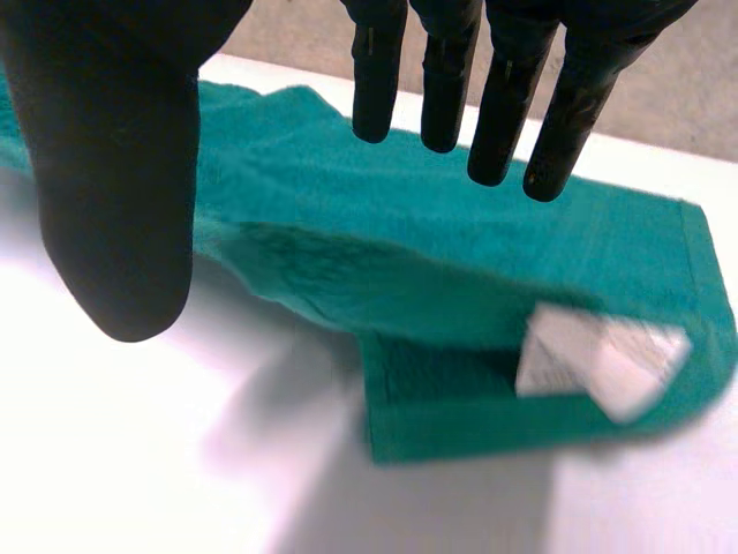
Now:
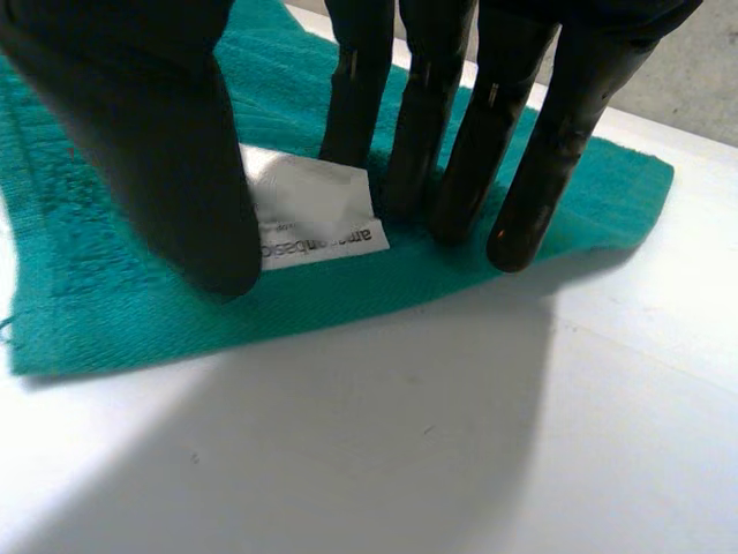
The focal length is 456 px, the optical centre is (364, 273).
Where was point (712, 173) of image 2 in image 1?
[734, 209]
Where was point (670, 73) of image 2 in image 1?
[683, 104]
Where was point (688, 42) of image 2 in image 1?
[698, 74]
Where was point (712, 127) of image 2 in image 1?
[732, 151]
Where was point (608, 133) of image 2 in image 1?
[628, 175]
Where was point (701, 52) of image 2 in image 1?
[712, 83]
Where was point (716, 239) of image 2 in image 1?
out of view
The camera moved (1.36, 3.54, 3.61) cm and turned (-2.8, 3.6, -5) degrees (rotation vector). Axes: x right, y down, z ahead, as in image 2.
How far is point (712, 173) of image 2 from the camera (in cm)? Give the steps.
Match in image 1: (734, 209)
Lens distortion: small
Corrected for the turn = (734, 209) rotated by (2.8, -3.6, 5) degrees = (696, 220)
Disparity in y = 220 − 173 = 47 px
Pixels from centre = 220 − 273 = -53 px
Depth = (focal length × move down − pixels from centre × move ahead) ÷ disparity = (456 × 3.54 − (-53) × 3.61) ÷ 47 = (1614.24 − (-191.33)) ÷ 47 = 1805.57 ÷ 47 = 38.4 cm
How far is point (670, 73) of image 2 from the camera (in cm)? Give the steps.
Match in image 1: (683, 104)
Lens distortion: small
Corrected for the turn = (683, 104) rotated by (2.8, -3.6, 5) degrees = (661, 113)
Disparity in y = 113 − 73 = 40 px
Pixels from centre = 113 − 273 = -160 px
Depth = (focal length × move down − pixels from centre × move ahead) ÷ disparity = (456 × 3.54 − (-160) × 3.61) ÷ 40 = (1614.24 − (-577.6)) ÷ 40 = 2191.84 ÷ 40 = 54.8 cm
